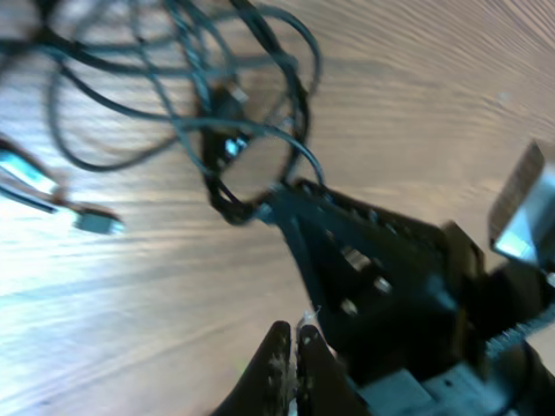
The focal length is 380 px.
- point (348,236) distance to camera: 0.166 m.
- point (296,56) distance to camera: 0.256 m.
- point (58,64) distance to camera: 0.184 m.
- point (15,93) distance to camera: 0.181 m.
